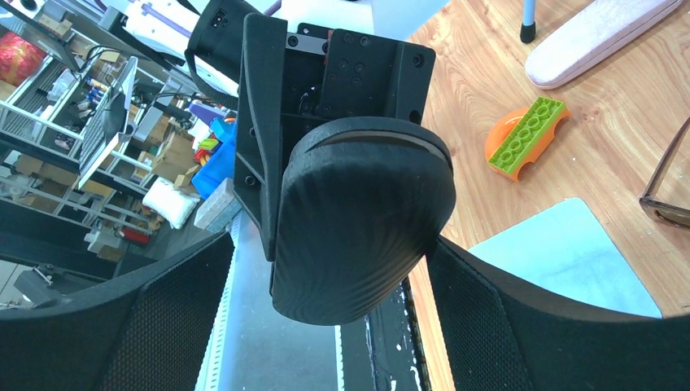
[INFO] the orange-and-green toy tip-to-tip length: 10.1 cm
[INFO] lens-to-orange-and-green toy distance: 40.6 cm
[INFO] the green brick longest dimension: 9.7 cm
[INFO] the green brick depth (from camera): 40.1 cm
